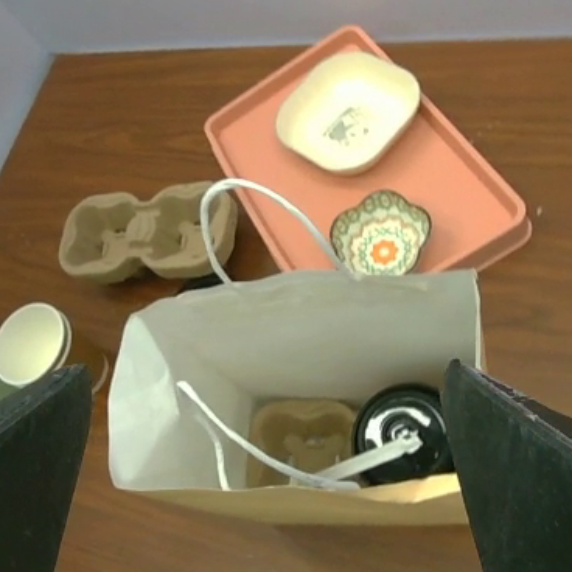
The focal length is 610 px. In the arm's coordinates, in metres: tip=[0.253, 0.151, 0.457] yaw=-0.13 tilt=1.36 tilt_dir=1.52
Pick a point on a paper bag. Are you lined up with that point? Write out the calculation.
Paper bag: pixel (305, 333)
Where the gripper would land if lowered vertically: (395, 494)
Error right in the image: about -0.063 m
Error up in the image: about 0.123 m
Image right, in the arm's axes = (cos(yaw), sin(yaw)) = (cos(-0.13), sin(-0.13)) = (0.992, -0.130)
Image up, in the arm's axes = (-sin(yaw), cos(yaw)) = (0.130, 0.992)
Move = error right * image right + error up * image up = -0.063 * (0.992, -0.130) + 0.123 * (0.130, 0.992) = (-0.047, 0.130) m
Target = tip + move = (0.253, 0.151) + (-0.047, 0.130) = (0.206, 0.281) m
Distance to move = sqrt((-0.047)^2 + 0.130^2) = 0.138 m
Lined up (within 0.02 m)? 0.138 >= 0.02, so no
